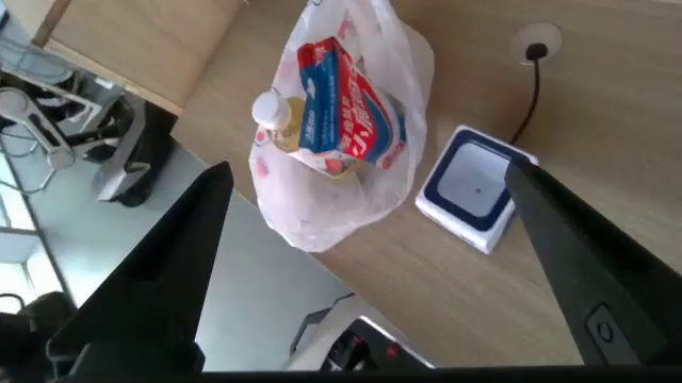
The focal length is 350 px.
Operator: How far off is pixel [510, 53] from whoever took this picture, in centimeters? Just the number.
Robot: 43.6
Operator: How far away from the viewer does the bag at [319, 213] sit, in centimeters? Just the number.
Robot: 45.4
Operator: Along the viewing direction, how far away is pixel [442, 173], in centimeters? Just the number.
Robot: 39.6
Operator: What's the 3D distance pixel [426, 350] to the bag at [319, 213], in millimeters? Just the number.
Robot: 206
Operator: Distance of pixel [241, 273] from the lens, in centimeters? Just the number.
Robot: 144.7
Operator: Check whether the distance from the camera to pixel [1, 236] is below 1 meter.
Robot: No.
